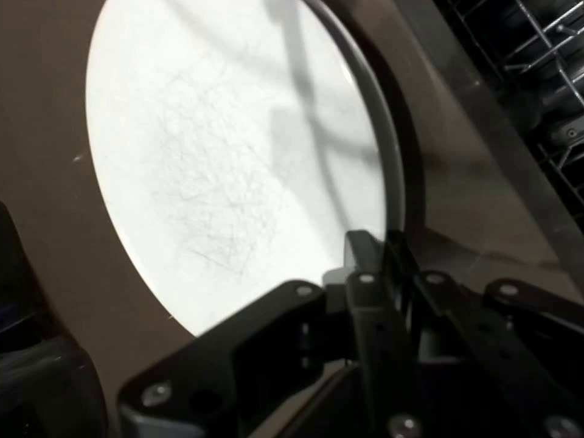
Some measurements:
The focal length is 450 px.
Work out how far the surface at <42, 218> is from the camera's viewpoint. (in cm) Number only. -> 43.0
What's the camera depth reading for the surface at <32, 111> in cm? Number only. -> 37.4
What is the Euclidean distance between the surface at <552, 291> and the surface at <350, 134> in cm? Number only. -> 9.2
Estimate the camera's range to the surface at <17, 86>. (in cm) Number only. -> 37.8
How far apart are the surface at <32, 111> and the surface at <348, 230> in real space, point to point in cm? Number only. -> 32.1
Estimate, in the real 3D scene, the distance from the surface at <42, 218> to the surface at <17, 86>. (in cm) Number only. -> 12.3
